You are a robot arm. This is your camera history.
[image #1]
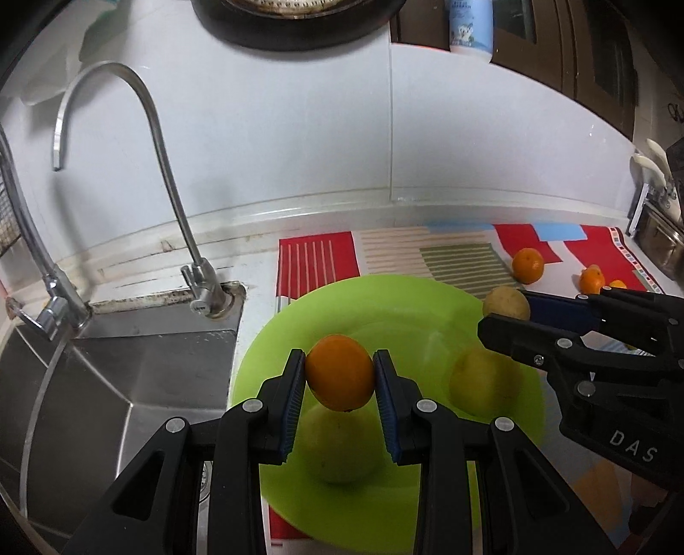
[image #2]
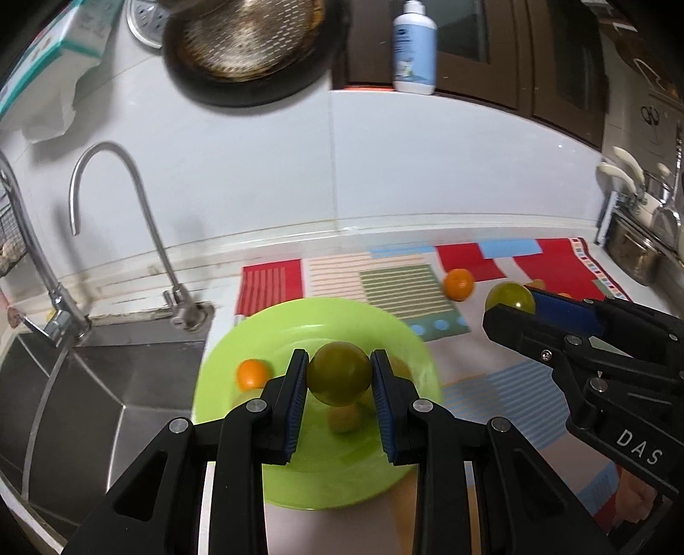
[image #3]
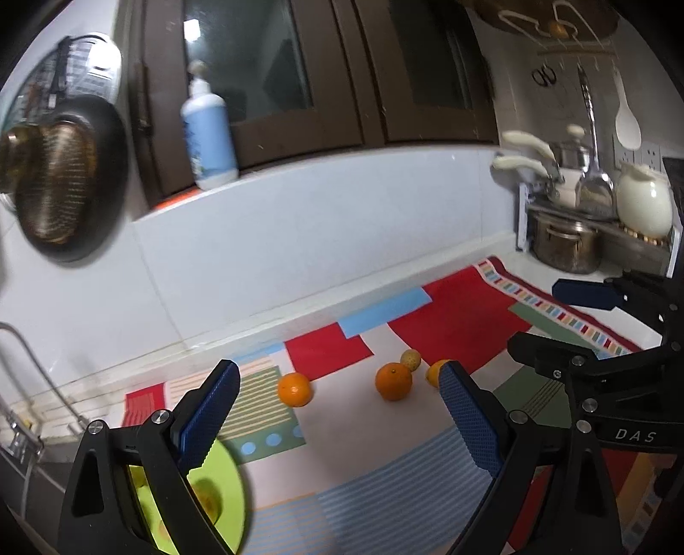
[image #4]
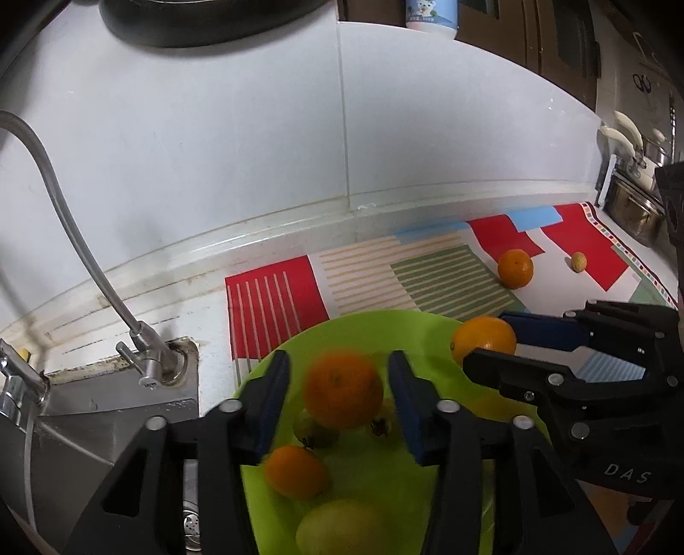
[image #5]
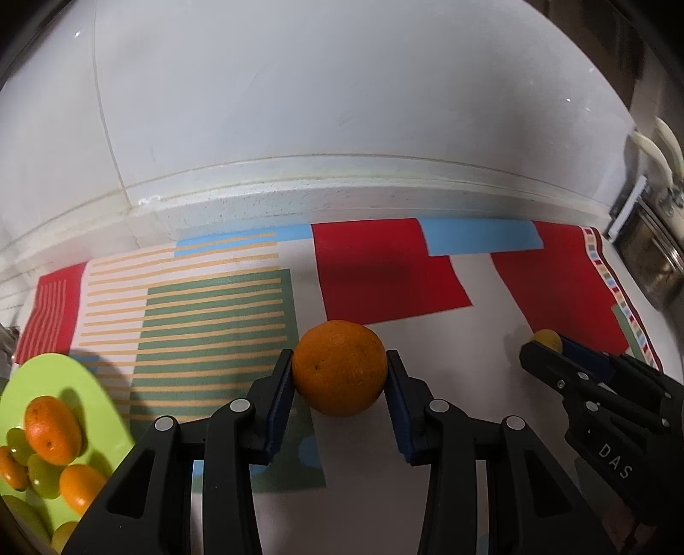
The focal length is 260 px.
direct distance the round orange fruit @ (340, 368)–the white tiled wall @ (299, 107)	16 cm
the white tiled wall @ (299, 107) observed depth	14 cm
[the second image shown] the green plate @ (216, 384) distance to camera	22 cm
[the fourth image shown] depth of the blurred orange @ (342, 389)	10 cm
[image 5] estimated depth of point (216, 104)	12 cm
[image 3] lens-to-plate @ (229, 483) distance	18 cm
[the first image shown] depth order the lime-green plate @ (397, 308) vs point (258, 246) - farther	point (258, 246)
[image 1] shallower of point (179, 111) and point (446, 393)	point (446, 393)
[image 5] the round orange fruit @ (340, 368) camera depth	9 cm
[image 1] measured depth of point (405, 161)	28 cm
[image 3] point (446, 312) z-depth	38 cm
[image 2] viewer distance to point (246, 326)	27 cm
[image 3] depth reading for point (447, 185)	41 cm
